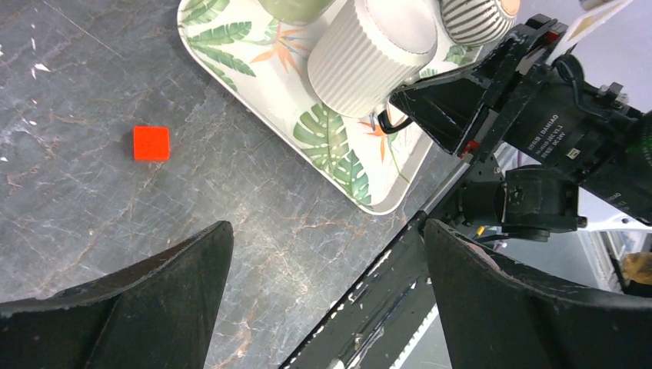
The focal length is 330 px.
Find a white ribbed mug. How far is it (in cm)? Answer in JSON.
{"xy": [374, 49], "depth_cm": 25.5}
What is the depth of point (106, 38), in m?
0.268
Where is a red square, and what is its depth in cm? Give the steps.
Pixel: (150, 136)
Opposite edges: (151, 127), (151, 160)
Apparent span = 160 − 127 = 33 px
True span ≈ 2.6 cm
Distance = focal length × true span / apparent span = 330 × 2.6 / 33 = 26.0 cm
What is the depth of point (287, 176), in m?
0.348
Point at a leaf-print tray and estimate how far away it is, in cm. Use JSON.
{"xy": [250, 49], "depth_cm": 32.6}
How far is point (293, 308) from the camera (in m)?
0.346
